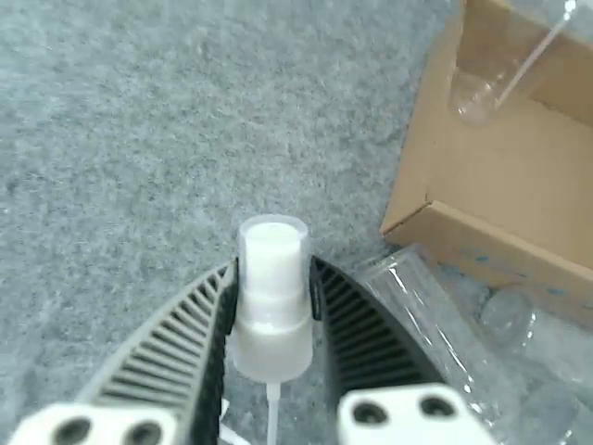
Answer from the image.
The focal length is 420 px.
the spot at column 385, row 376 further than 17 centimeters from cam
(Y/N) N
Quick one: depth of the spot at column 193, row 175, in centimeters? Around 23.8 centimeters.
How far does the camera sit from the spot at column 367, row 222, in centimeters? It's roughly 25.0 centimeters from the lens.
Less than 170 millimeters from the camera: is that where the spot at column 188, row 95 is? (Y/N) N
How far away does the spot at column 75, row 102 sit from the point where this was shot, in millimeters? The spot at column 75, row 102 sits about 240 millimeters away.
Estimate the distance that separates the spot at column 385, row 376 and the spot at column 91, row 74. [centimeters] It comes to 24.4 centimeters.
